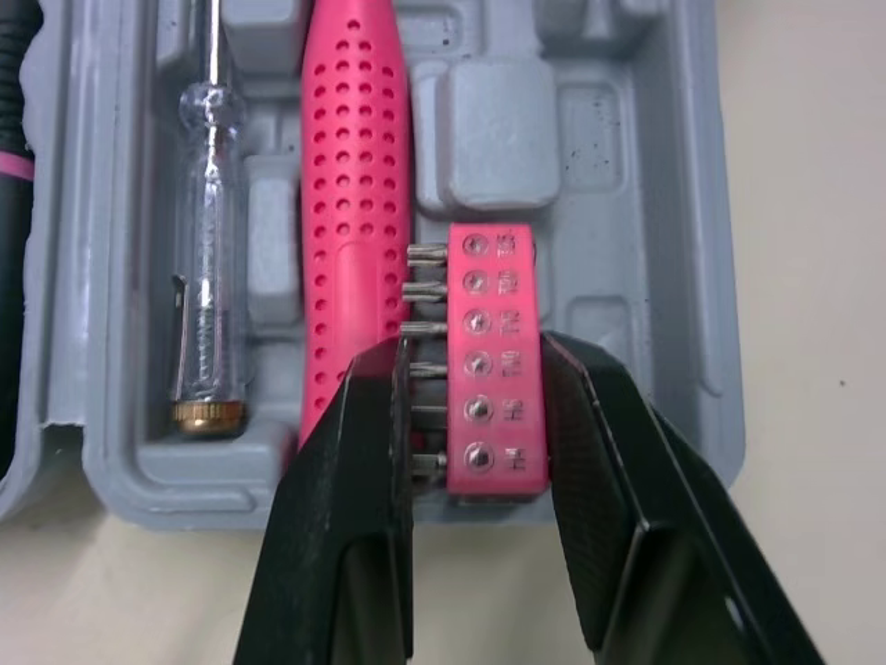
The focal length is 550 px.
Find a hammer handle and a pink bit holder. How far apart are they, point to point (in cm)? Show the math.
Hammer handle: pixel (352, 209), depth ≈ 9.9 cm
Pink bit holder: pixel (492, 362), depth ≈ 9.2 cm
Difference in the image plane ≈ 3.7 cm
Depth difference = 9.9 − 9.2 = 0.7 cm
Distance = √(difference in the image plane² + depth difference²) = √(3.7² + 0.7²) = 3.8 cm
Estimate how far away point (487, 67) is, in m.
0.10
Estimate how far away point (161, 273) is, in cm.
10.0
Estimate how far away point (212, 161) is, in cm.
10.6
